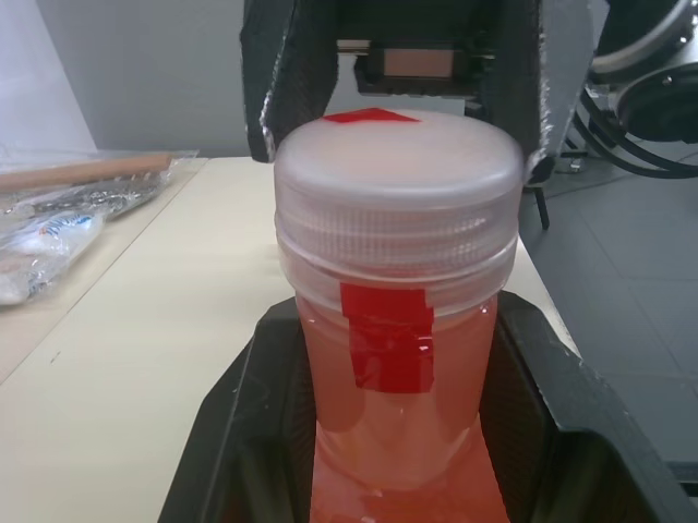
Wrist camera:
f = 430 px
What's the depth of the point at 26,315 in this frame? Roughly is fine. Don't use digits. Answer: thirty-five centimetres
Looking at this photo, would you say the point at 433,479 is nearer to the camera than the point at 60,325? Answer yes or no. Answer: yes
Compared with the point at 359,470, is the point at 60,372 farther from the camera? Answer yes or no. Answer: yes
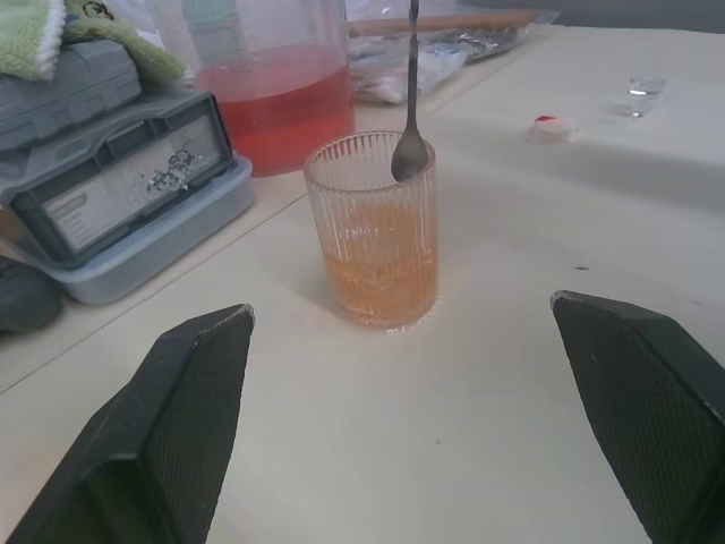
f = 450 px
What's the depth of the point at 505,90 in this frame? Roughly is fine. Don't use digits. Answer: fifty-one centimetres
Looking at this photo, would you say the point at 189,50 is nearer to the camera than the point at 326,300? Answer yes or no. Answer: no
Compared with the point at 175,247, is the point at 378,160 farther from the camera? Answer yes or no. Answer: no
